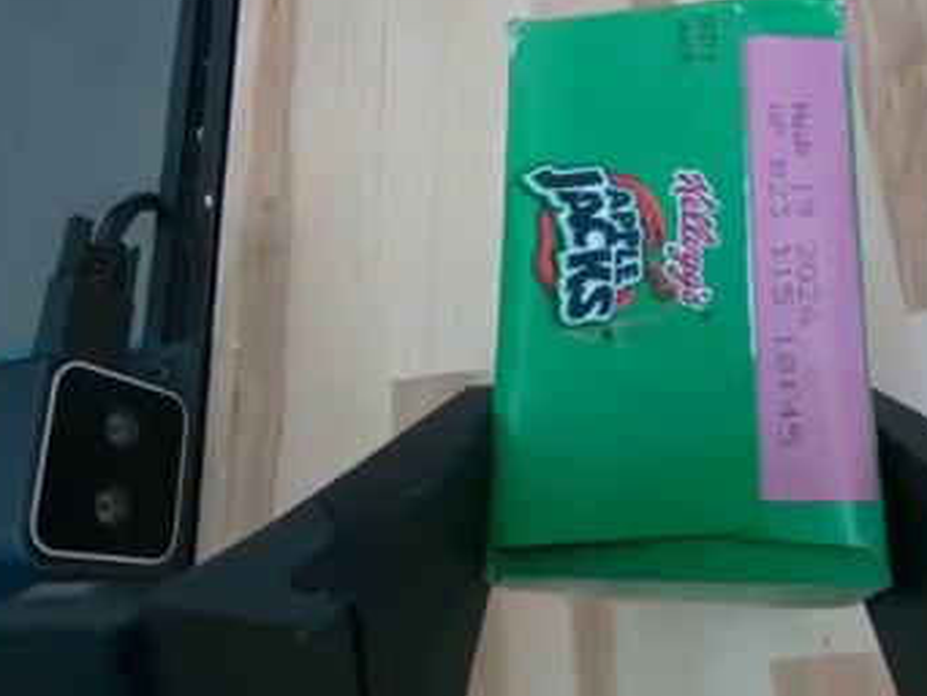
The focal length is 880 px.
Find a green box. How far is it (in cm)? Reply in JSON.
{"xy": [686, 425], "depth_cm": 9.3}
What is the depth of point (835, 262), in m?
0.097
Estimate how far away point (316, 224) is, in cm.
26.0
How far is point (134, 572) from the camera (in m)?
0.207
